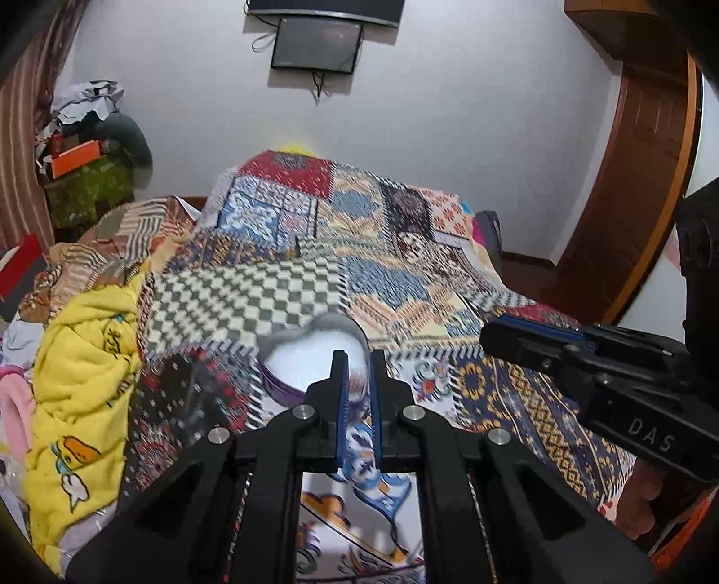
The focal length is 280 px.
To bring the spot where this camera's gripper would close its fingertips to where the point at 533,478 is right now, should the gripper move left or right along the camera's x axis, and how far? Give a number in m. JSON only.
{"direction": "right", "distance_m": 0.044}

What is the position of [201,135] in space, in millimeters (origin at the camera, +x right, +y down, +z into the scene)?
(-848, -820, 1122)

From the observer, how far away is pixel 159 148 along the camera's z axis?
108.7 centimetres

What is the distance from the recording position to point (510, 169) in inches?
56.90

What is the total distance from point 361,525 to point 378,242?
1.837ft

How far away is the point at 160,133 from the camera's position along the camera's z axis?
103.5 cm

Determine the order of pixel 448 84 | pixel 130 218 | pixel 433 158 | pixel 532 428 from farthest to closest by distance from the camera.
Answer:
pixel 433 158
pixel 448 84
pixel 130 218
pixel 532 428

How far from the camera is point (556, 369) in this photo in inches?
3.51

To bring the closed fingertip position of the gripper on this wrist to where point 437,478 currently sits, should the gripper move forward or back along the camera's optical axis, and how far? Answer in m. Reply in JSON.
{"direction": "back", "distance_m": 0.077}

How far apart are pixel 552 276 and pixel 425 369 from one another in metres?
2.214

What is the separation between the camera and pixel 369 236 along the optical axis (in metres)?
0.627

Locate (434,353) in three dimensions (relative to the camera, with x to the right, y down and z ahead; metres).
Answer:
(0.078, 0.068, 0.283)

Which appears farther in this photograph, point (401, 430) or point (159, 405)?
point (159, 405)

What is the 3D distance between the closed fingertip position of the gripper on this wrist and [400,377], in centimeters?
15.6

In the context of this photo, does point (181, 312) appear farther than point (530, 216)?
No

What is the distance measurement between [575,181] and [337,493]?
232.7 cm

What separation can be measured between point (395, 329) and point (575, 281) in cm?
204.2

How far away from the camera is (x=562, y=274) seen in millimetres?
1775

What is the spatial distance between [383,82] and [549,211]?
4.906 ft

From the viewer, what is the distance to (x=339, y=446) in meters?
0.071

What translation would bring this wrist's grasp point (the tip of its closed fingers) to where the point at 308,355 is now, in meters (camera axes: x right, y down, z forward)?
(-0.047, 0.024, 0.108)

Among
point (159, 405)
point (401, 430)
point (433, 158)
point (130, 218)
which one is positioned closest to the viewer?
point (401, 430)

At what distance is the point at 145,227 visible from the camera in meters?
0.708

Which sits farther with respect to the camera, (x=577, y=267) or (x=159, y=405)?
(x=577, y=267)

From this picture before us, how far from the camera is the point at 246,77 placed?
3.206 feet

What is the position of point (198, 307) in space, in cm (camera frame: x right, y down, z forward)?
(-19.2, 2.0, 28.7)

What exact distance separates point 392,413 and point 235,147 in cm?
153.4
